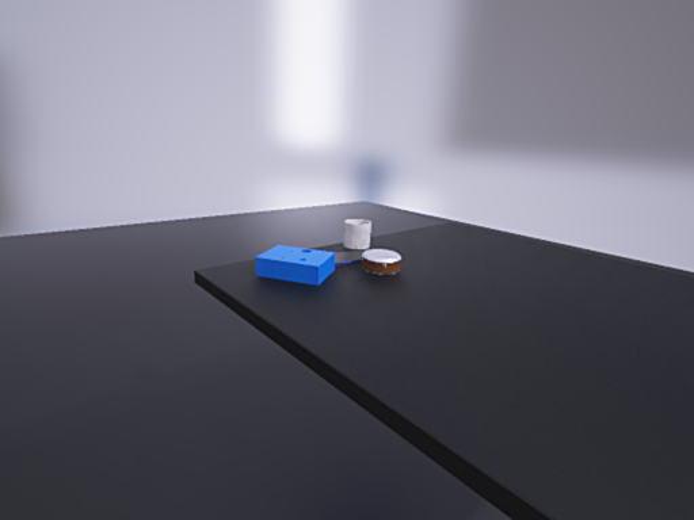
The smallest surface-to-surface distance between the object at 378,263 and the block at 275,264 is 6.0 cm.
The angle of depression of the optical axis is 18°.
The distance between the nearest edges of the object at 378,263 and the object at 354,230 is 11.3 cm.
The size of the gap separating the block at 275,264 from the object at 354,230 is 17.4 cm.
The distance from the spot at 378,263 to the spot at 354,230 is 19.9 cm.
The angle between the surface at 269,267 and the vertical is 1°.
